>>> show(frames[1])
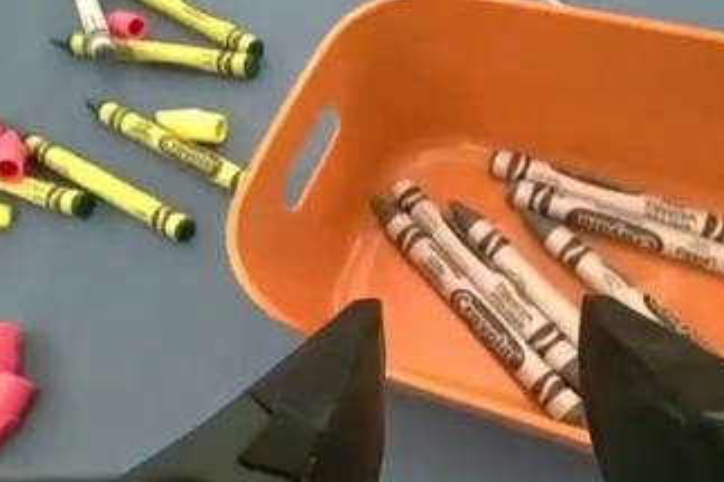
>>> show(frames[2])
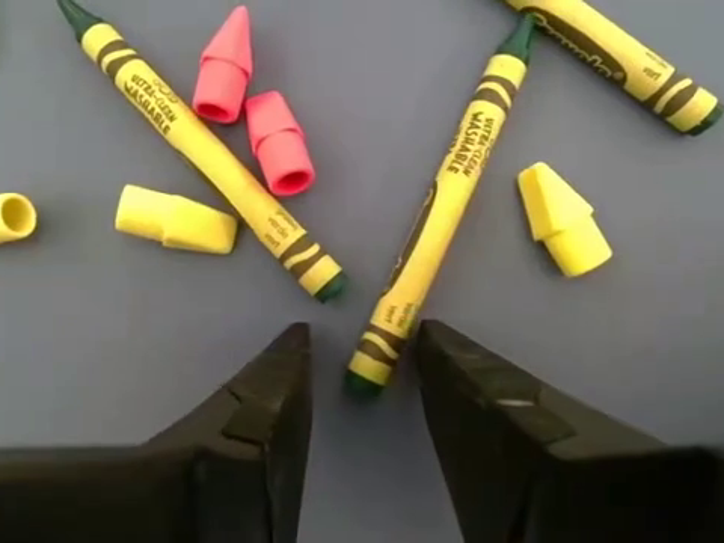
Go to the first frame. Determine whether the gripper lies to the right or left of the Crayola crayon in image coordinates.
right
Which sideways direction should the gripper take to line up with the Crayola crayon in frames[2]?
right
